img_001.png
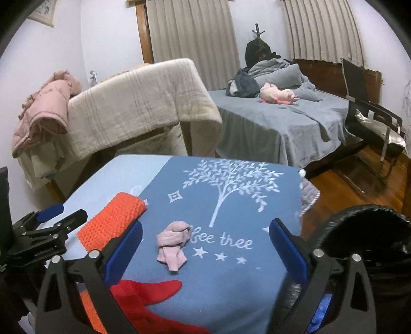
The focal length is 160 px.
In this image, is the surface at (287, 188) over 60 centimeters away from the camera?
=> No.
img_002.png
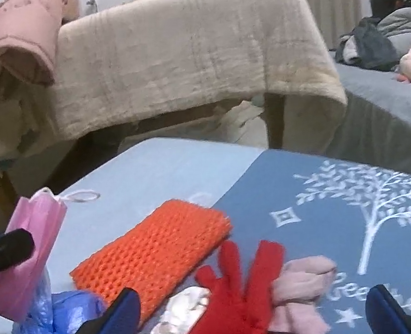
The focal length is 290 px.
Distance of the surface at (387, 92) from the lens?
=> About 81.8 centimeters.
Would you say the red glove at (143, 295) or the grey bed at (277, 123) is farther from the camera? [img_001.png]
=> The grey bed.
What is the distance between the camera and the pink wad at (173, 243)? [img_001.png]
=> About 18.8 centimeters.
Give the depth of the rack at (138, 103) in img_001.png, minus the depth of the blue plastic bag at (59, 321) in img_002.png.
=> 37.2 centimeters.
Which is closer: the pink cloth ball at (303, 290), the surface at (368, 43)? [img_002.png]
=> The pink cloth ball at (303, 290).
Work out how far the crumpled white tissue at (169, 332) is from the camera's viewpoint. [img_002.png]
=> About 15.5 centimeters.
